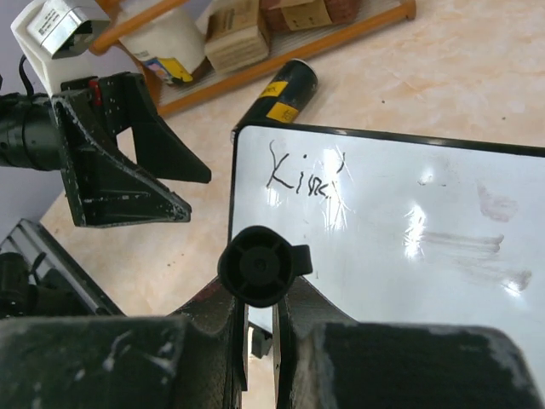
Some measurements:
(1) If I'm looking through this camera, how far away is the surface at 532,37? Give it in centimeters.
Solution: Roughly 39.2 cm
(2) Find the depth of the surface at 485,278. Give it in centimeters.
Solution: Roughly 21.6 cm
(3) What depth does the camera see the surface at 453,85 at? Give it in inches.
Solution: Roughly 16.0 in
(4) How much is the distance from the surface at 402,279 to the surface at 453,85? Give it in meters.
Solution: Roughly 0.289 m
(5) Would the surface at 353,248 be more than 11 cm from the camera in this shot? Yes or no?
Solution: Yes
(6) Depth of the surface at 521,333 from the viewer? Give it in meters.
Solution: Roughly 0.210 m
